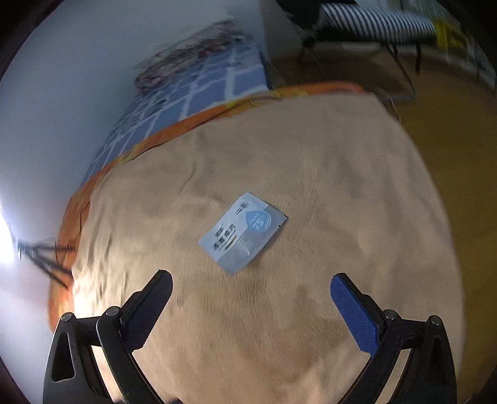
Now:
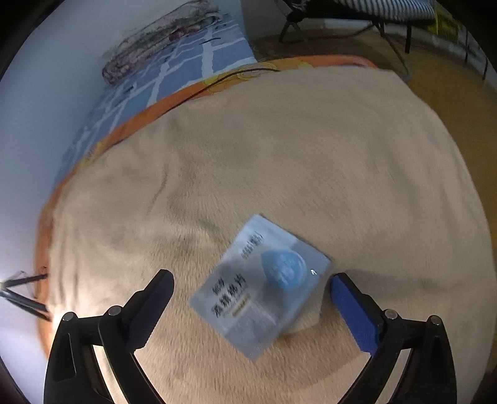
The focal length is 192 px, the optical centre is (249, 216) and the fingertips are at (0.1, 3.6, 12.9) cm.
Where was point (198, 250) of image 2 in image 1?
[210, 211]
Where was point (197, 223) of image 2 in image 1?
[212, 197]
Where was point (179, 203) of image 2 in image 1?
[201, 186]
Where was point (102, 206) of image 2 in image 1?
[140, 189]
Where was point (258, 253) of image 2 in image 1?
[244, 212]
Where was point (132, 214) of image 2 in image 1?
[167, 193]
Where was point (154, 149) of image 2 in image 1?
[187, 152]
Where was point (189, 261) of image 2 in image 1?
[204, 217]
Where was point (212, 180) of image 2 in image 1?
[224, 173]
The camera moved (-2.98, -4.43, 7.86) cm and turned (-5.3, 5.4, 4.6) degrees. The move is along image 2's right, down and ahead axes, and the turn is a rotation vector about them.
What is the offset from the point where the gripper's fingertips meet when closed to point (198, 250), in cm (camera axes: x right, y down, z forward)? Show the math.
Match in image 1: (210, 211)
Lens distortion: small
Without the rotation = (210, 211) rotated by (5.3, -5.4, -4.6) degrees = (189, 197)
Parallax in y = 197 − 250 = -53 px
Pixels from centre = 197 − 216 = -19 px
Depth = (focal length × move down − pixels from centre × move ahead) / parallax = (192 × (-4.43) − (-19) × 7.86) / (-53) = (-850.56 − (-149.34)) / (-53) = -701.22 / (-53) = 13.2 cm
Right of the camera = (x − centre x) × depth / focal length = (198 − 249) × 13.2 / 192 = -3.5 cm
Down from the camera = (y − centre y) × depth / focal length = (250 − 216) × 13.2 / 192 = 2.3 cm
From the fingertips = (right, down, depth) − fingertips = (-3.5, 2.3, 13.2) − (0.1, 3.6, 12.9) = (-3.6, -1.3, 0.3) cm
Between the fingers? maybe
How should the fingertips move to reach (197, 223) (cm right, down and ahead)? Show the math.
Match in image 1: (212, 197)
Lens distortion: small
Without the rotation = (212, 197) rotated by (5.3, -5.4, -4.6) degrees = (190, 182)
Parallax in y = 182 − 223 = -41 px
Pixels from centre = 182 − 216 = -34 px
Depth = (focal length × move down − pixels from centre × move ahead) / parallax = (192 × (-4.43) − (-34) × 7.86) / (-41) = (-850.56 − (-267.24)) / (-41) = -583.32 / (-41) = 14.2 cm
Right of the camera ≈ -4.0 cm
Down from the camera ≈ 0.5 cm
From the fingertips = (right, down, depth) − fingertips = (-4.0, 0.5, 14.2) − (0.1, 3.6, 12.9) = (-4.1, -3.1, 1.3) cm
Between the fingers? no
